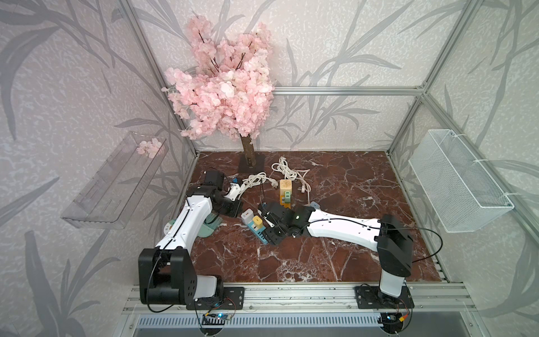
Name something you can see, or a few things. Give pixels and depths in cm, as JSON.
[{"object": "white wire mesh basket", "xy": [467, 201], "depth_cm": 61.7}, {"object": "beige cube charger plug", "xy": [285, 184], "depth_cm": 97.1}]
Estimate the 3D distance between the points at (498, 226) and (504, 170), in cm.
18.0
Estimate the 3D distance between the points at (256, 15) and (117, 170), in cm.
74.1
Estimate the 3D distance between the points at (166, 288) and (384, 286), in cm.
58.5
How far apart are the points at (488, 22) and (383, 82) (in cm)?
35.8
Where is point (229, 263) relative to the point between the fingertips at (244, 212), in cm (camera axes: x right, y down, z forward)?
-5.8, 20.7, -0.8
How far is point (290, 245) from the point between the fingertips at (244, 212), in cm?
24.4
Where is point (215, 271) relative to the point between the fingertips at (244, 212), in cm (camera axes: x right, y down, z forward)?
-10.7, 22.9, -2.5
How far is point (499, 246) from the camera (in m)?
0.654
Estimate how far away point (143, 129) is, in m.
0.835
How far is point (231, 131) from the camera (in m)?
0.910
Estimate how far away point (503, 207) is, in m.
0.583
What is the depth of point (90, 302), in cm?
61.5
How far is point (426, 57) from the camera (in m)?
0.869
